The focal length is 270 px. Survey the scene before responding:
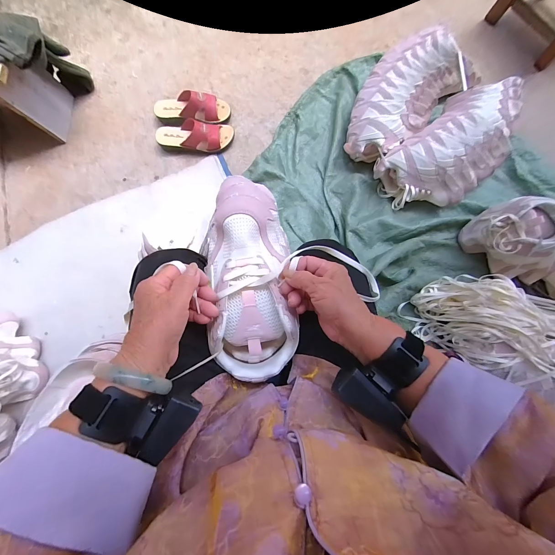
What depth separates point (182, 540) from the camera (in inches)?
6.95

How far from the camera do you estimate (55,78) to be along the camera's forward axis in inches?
32.79

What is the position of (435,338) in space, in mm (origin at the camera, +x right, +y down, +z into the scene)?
(436, 168, 734)

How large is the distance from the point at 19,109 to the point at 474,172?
1.277 meters

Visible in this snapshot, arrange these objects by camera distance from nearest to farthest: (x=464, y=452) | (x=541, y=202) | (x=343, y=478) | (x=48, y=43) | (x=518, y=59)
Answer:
(x=343, y=478)
(x=464, y=452)
(x=541, y=202)
(x=48, y=43)
(x=518, y=59)

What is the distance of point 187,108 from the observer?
816mm

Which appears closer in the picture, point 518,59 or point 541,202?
point 541,202

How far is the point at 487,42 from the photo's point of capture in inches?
40.23

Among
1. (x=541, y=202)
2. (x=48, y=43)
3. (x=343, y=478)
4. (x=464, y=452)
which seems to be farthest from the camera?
(x=48, y=43)

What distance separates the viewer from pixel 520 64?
3.259 ft

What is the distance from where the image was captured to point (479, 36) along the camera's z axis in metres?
1.030

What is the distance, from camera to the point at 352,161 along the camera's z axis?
0.841 meters

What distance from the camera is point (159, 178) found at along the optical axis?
82.9cm

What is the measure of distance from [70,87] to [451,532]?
1318 millimetres

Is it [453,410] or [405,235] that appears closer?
[453,410]

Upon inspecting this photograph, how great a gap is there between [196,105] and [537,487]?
1.010m

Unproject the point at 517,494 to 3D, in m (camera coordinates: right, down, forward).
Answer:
(0.186, 0.168, 0.206)

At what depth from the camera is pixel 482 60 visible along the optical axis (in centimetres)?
105.3

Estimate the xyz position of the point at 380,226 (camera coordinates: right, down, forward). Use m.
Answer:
(0.299, -0.149, 0.774)

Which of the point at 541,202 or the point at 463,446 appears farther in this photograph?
the point at 541,202

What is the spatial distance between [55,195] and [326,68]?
0.972 m

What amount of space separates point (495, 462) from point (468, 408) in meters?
0.048

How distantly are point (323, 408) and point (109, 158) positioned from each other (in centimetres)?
93.9
